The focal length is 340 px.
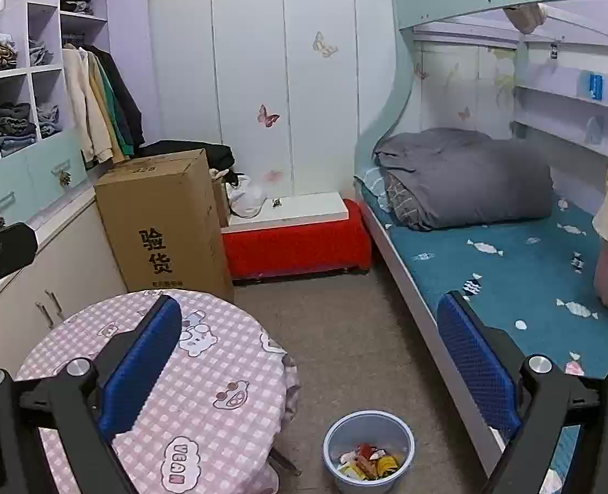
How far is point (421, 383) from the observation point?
1.240 meters

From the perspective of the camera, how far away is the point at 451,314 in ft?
0.352

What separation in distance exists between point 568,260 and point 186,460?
1463 mm

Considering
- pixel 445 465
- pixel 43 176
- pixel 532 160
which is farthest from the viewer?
pixel 532 160

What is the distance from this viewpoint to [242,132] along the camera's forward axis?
1.829 m

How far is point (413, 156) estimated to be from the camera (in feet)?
5.287

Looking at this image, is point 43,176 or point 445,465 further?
point 43,176

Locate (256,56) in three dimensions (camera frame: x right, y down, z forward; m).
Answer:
(-0.270, -1.032, 1.617)

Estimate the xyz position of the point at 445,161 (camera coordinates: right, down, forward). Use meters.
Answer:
(0.675, -0.394, 1.469)

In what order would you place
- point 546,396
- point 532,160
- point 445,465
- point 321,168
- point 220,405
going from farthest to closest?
point 321,168
point 532,160
point 445,465
point 220,405
point 546,396

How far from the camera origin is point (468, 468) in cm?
86.5

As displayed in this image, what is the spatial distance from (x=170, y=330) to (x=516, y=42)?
2.441 meters

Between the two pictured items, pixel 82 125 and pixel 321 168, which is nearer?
pixel 82 125

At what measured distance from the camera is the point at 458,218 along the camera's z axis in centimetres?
139.7

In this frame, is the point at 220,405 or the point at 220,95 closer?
the point at 220,405

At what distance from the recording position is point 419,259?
1278 millimetres

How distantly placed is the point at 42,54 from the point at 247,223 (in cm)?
134.0

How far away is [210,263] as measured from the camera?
4.723 feet

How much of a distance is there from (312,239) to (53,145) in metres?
1.337

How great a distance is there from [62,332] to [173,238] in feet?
2.477

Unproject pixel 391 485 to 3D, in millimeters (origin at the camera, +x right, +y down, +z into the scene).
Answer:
(249, 720, 790)

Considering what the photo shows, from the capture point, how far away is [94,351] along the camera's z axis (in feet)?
1.886

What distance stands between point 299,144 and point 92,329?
61.09 inches
